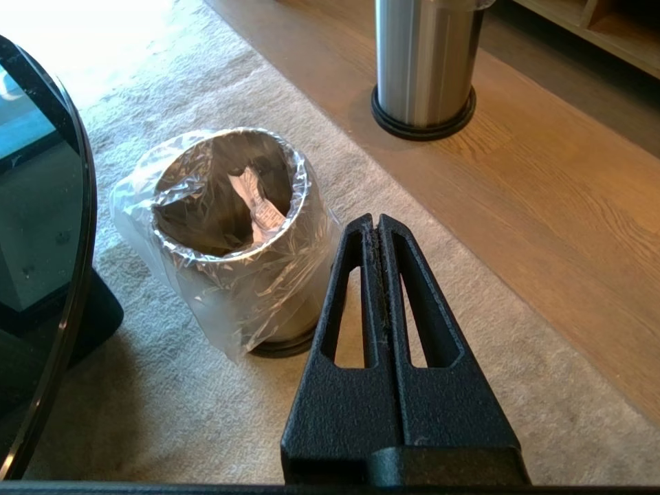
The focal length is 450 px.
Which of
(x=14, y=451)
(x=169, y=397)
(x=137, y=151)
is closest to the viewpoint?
(x=14, y=451)

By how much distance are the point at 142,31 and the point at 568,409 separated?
4.428ft

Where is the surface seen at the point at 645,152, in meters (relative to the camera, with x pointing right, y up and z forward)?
(0.616, 0.185, 0.864)

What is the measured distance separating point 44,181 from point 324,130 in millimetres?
666

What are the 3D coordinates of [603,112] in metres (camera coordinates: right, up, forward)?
(0.570, 0.282, 0.926)

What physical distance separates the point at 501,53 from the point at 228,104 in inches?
25.75

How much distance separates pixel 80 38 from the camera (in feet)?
4.168

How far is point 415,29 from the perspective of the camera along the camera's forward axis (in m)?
0.745

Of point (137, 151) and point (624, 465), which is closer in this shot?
point (624, 465)

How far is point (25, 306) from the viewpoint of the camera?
0.331 m

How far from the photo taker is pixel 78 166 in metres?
0.393

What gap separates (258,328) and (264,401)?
22.3cm

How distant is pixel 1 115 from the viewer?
448 mm

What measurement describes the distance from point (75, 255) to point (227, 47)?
987 mm

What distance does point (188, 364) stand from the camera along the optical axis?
2.411ft

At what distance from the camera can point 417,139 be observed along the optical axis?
3.087 feet

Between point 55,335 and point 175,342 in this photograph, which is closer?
point 55,335

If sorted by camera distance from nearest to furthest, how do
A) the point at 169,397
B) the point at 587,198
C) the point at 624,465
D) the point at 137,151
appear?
the point at 624,465 < the point at 169,397 < the point at 587,198 < the point at 137,151

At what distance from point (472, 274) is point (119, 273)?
0.647 meters

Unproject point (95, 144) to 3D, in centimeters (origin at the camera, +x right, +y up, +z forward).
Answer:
(-53.5, 23.4, 103.1)

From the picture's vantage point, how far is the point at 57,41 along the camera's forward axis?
50.21 inches

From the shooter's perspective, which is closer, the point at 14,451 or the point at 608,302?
the point at 14,451

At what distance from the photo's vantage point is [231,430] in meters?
0.673
